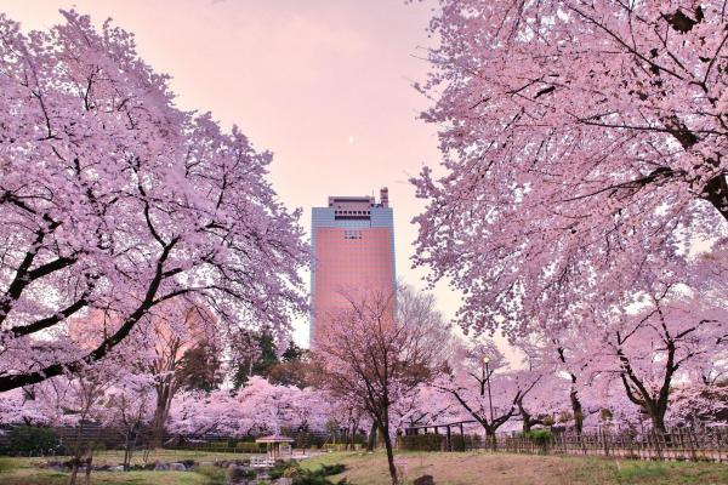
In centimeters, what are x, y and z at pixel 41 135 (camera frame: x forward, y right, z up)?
(695, -461, 154)

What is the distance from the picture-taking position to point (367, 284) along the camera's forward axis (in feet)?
111

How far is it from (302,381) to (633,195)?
55006 mm

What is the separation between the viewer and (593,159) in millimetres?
6664

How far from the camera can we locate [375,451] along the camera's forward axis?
30484 mm

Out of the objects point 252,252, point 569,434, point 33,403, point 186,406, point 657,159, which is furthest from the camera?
point 186,406

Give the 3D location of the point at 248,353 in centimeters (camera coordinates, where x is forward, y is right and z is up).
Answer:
(1246, -297, -285)

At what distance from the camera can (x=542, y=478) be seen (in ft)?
44.7

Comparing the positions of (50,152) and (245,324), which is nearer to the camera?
(50,152)

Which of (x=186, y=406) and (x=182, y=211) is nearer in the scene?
(x=182, y=211)

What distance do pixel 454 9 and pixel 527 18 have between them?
132 cm

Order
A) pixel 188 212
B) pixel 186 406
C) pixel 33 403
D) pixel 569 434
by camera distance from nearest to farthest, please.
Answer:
pixel 188 212
pixel 569 434
pixel 33 403
pixel 186 406

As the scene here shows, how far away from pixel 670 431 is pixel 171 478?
18535mm

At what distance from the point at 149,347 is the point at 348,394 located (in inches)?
656

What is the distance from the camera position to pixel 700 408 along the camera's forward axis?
2430 centimetres

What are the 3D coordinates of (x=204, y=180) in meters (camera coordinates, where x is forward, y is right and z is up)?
(10.23, -3.36, 1.32)

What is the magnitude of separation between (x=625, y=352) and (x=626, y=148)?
1472cm

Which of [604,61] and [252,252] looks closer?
[604,61]

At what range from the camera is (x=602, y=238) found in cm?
912

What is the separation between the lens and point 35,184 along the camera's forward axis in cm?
754

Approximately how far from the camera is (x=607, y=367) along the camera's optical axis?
18.9m

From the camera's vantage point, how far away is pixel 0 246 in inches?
417

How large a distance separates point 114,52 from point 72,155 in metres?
3.25
